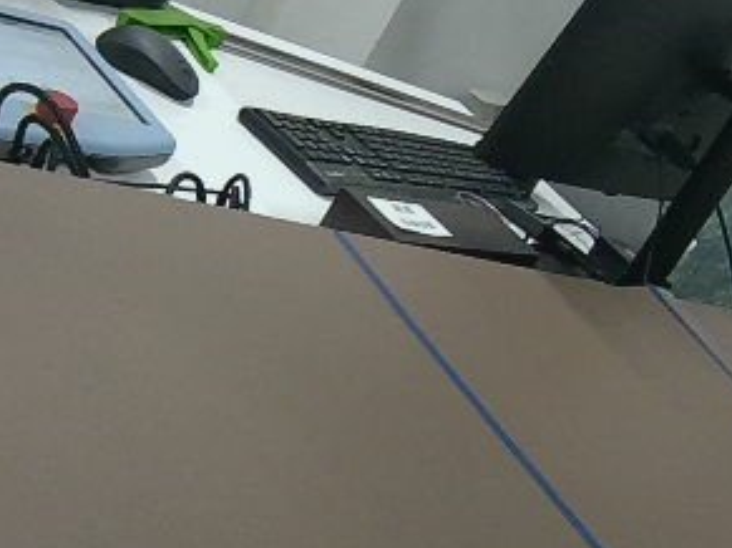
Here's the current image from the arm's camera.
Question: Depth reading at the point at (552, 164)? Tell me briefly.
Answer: Roughly 111.3 centimeters.

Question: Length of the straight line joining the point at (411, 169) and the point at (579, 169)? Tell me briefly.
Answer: I get 23.9 centimeters.

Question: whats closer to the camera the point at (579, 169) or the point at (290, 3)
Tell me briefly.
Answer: The point at (579, 169), by the look of it.

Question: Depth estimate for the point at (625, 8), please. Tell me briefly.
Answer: I'd estimate 101.4 centimeters.

